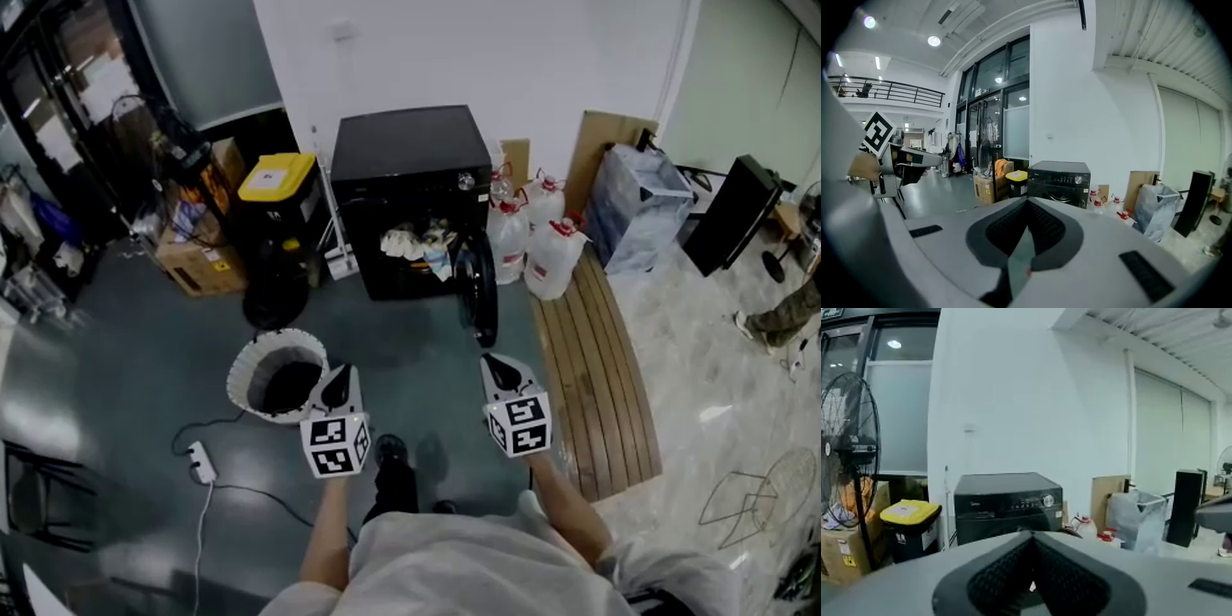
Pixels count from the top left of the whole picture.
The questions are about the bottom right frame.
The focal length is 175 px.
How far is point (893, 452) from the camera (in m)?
1.64
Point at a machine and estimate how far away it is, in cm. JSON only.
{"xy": [1004, 500], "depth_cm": 86.4}
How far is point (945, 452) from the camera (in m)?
1.48
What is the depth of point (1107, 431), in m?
1.99
